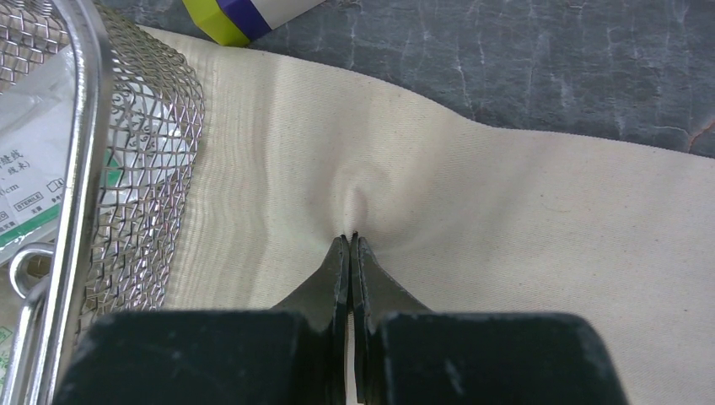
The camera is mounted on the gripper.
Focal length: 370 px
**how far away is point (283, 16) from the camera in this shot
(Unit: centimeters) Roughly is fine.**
14 cm

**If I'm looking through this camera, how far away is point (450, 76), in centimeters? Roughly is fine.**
14 cm

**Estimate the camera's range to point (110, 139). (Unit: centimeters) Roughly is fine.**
9 cm

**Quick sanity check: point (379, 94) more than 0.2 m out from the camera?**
no

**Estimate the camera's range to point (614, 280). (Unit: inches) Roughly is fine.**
6 in

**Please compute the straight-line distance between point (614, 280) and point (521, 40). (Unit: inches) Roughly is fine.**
4 in

